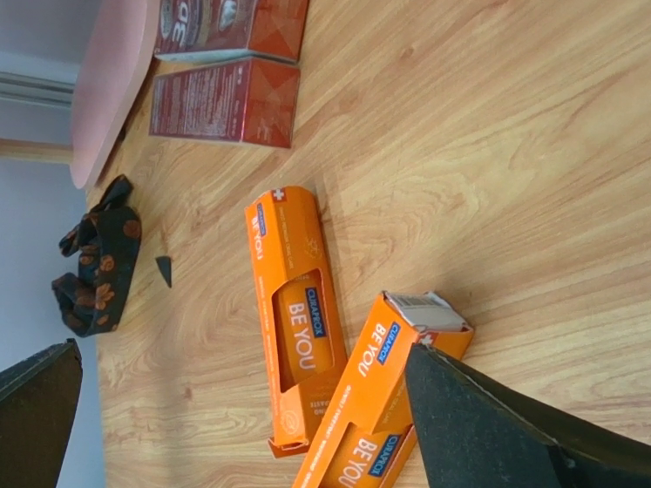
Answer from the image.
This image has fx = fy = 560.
Would moving the gripper 70 mm in its pointing direction leave it still before the orange box at pixel [363, 443]? Yes or no?
=> no
How far is the orange carton at pixel [301, 326] in front of your fingers, counting only the gripper's forward direction, in mm?
=> About 123 mm.
How far across, left or right, is the orange carton at pixel [301, 326] from the jaws, in mm?
=> Maybe 37 mm right.
In image terms, is the orange box at pixel [363, 443] left of the end effector? Yes or no?
=> no
